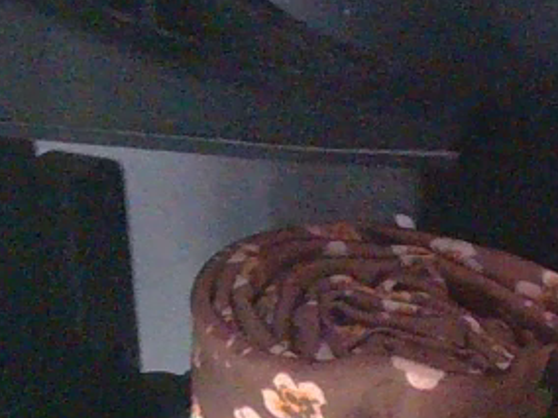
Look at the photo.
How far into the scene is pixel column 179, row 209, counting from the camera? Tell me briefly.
Approximately 204mm.
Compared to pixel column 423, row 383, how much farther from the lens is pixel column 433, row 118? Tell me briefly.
25mm.
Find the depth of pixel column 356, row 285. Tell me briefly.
About 95mm.
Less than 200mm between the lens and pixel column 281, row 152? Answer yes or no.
Yes.
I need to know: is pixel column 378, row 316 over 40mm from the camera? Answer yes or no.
Yes.
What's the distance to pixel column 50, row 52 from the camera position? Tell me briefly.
Around 96mm.
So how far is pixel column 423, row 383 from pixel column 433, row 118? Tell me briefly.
I'd say 39mm.
